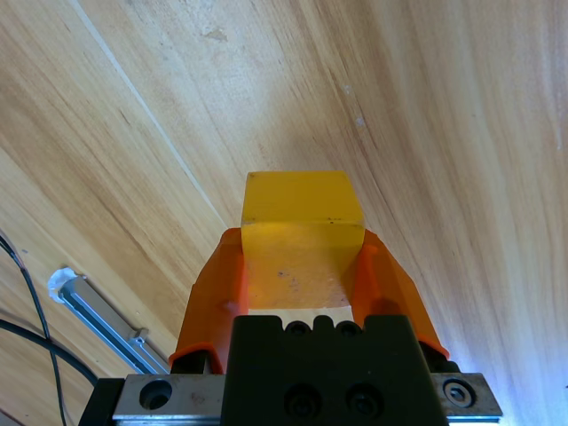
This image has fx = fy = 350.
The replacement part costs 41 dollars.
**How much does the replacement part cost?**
41 dollars.

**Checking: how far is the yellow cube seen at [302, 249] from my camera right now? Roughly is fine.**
12 cm

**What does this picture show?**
A gripper with orange fingers is holding a yellow block above a wooden surface.

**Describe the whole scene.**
The view looks down on a light wooden surface with visible grain. At the bottom, a black and metal gripper with two orange fingers has a yellow block between them. Dark cables and a metal bar-like part can be seen at the lower left.

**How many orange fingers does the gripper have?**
Two.

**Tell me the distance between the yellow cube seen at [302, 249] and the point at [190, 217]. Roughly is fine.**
12 cm

